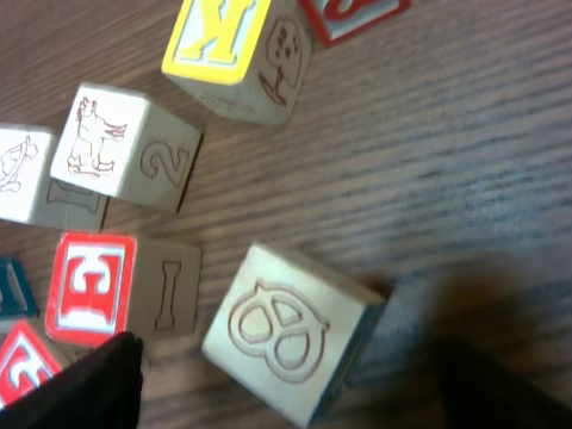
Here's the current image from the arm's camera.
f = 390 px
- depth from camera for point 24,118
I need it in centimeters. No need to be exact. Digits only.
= 18
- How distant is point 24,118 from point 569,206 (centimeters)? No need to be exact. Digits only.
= 22
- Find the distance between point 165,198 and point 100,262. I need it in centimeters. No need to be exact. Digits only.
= 3
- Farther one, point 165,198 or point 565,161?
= point 165,198
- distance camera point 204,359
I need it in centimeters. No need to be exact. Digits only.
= 12
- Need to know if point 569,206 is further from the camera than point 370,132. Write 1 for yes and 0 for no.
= 0
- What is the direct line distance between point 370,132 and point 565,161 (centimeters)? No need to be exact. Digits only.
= 5
